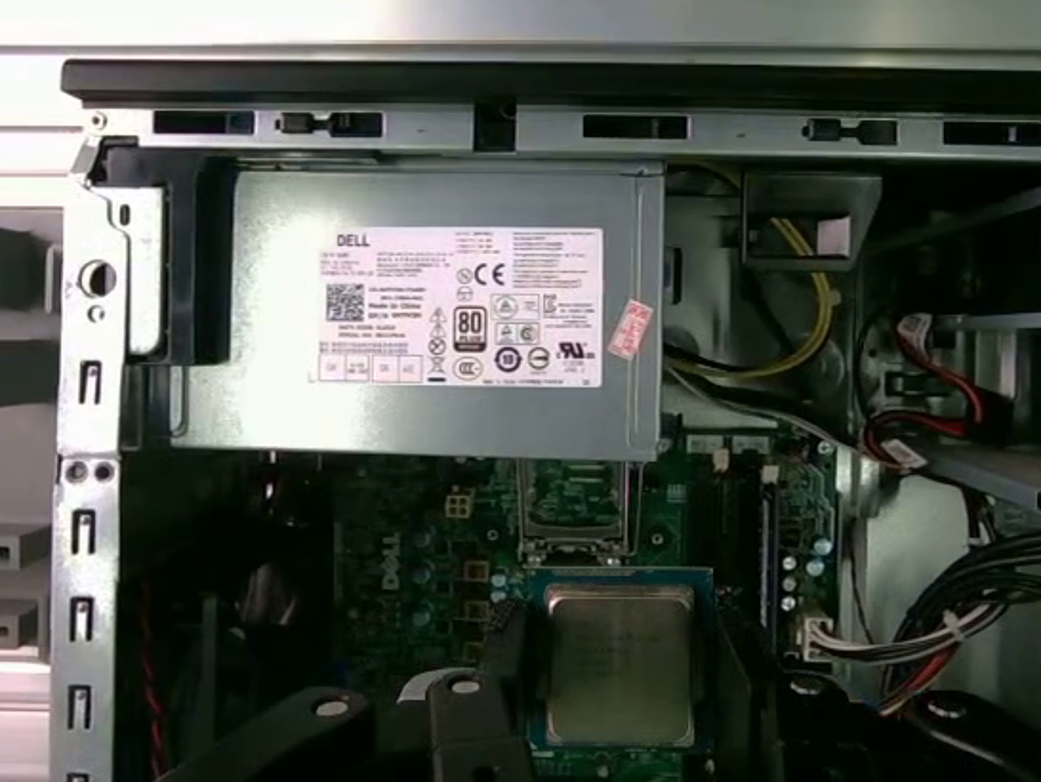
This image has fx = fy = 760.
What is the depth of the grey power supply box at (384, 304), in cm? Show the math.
Actual span ≈ 11.5 cm
Endpoints: (231, 301), (656, 312)
Apparent span = sqrt((656 - 231)^2 + (312 - 301)^2) = 425 px
Depth = focal length * actual span / apparent span = 760 * 11.5 / 425 = 20.6 cm
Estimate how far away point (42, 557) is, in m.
0.358
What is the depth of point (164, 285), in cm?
19.4
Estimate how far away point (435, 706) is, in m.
0.100
